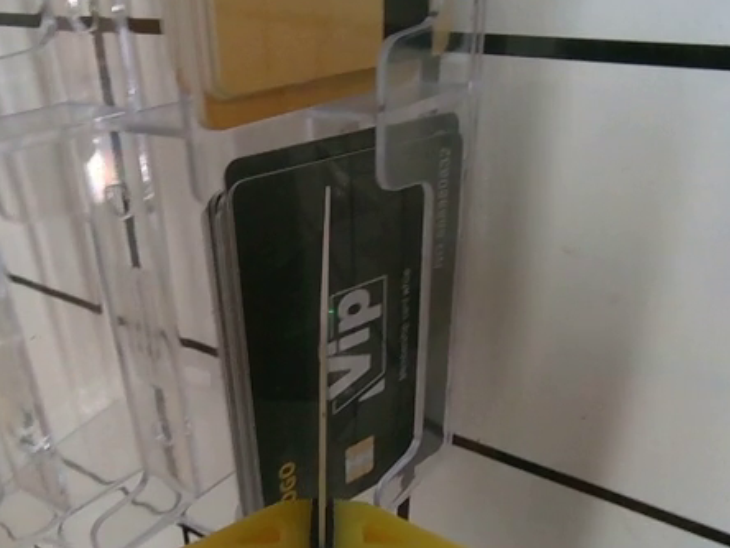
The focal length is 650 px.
Estimate depth: the spot at pixel [125, 274].
A. 21.7 centimeters
B. 34.6 centimeters
A.
Estimate the extra distance from the camera to the black VIP card at [382, 311] compared with the tan card at [283, 15].
A. 3.9 centimeters
B. 6.6 centimeters
C. 1.4 centimeters
D. 2.3 centimeters
A.
Find the distance between the spot at pixel [661, 287] and the camera.
A. 7.1 centimeters
B. 3.8 centimeters
C. 13.2 centimeters
D. 24.7 centimeters
C.
Find the depth of the thin credit card at [281, 336].
A. 1.8 centimeters
B. 12.3 centimeters
C. 6.5 centimeters
D. 3.5 centimeters
B.
Camera distance of the spot at pixel [623, 427]?
A. 31.5 centimeters
B. 14.8 centimeters
B.
How far away does the spot at pixel [245, 369] sit from the point where this was shot?
A. 12.0 centimeters
B. 2.6 centimeters
C. 5.5 centimeters
D. 1.2 centimeters
A.
The spot at pixel [150, 420] — depth?
A. 43.3 centimeters
B. 24.6 centimeters
B.
